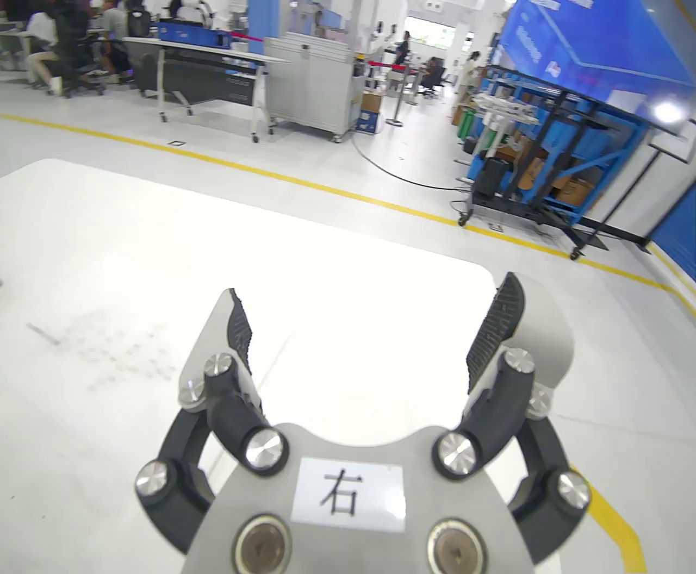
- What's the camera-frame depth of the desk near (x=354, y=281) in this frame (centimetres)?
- Maybe 42.3 centimetres.
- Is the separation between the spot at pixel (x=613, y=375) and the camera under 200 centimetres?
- yes
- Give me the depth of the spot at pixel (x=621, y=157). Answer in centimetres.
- 184.7 centimetres or so.
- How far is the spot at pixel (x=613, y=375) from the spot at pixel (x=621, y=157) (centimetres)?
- Just about 172.6 centimetres.
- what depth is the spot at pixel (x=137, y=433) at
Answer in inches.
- Roughly 9.0 inches from the viewpoint.
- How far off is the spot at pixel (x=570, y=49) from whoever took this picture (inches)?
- It's about 49.1 inches away.
